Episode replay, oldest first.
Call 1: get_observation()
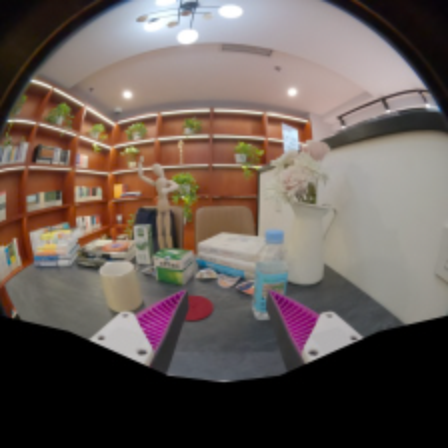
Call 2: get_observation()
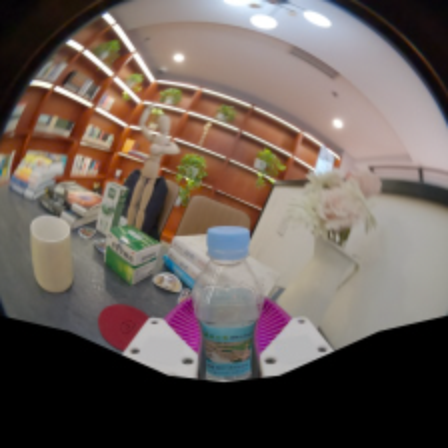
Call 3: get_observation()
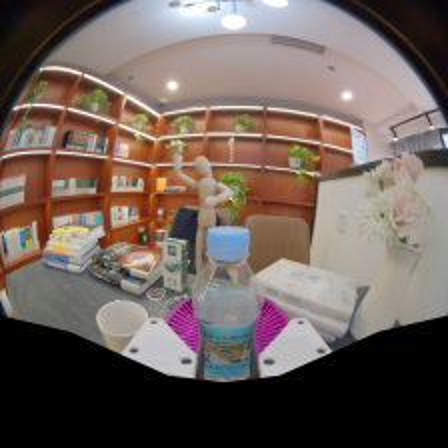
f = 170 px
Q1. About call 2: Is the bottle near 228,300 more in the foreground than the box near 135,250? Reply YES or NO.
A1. YES

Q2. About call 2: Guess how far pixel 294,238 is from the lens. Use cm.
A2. That's 70.7 centimeters.

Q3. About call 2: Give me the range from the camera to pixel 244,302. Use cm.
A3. Close to 9.5 centimeters.

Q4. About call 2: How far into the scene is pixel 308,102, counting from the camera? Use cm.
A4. 156.9 centimeters, roughly.

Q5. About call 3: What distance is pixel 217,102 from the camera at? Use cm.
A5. Around 212.1 centimeters.

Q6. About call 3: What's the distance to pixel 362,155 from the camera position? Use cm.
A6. I'd estimate 58.5 centimeters.

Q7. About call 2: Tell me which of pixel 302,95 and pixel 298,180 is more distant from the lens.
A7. My answer is pixel 302,95.

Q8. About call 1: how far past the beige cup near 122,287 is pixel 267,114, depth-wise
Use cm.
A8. Something like 195.1 centimeters.

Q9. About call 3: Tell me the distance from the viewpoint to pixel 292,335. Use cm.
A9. Estimated at 7.4 centimeters.

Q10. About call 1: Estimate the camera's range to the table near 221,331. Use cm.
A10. Approximately 27.9 centimeters.

